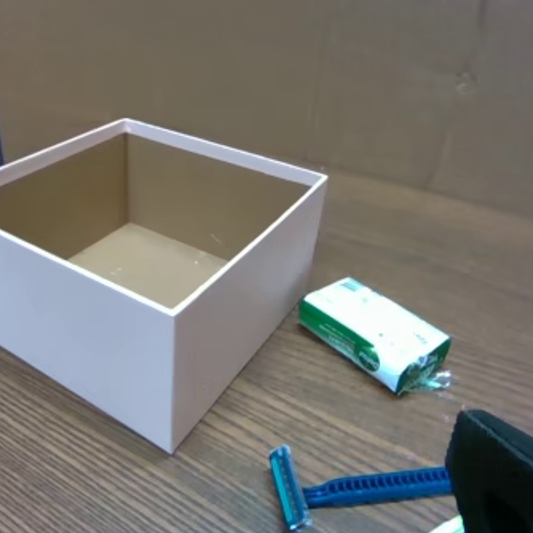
Cropping away the half of the image without the blue razor at pixel x=361, y=490, which half would be kept, left or right?
Answer:
right
If the camera were rotated 180 degrees about its viewing axis, would the blue ribbed handle at pixel x=399, y=485 appear to the right of the gripper?
Answer:
no
To separate the blue ribbed handle at pixel x=399, y=485 from the gripper, is it good advice to move the blue ribbed handle at pixel x=399, y=485 toward the camera image's right?
Answer:
yes
